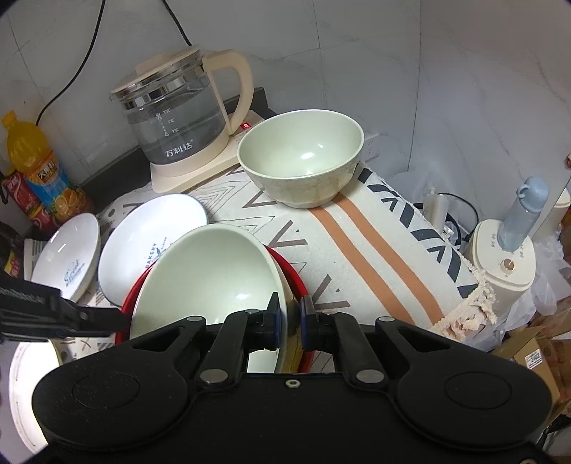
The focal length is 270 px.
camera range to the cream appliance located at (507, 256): 48.5 centimetres.
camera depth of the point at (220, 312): 20.1 centimetres.
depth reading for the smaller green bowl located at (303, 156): 36.8 centimetres.
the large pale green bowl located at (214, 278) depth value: 20.3 centimetres.
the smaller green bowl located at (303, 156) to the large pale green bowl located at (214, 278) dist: 23.3 centimetres.
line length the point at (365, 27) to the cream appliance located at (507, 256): 67.1 centimetres.
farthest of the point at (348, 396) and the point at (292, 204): The point at (292, 204).
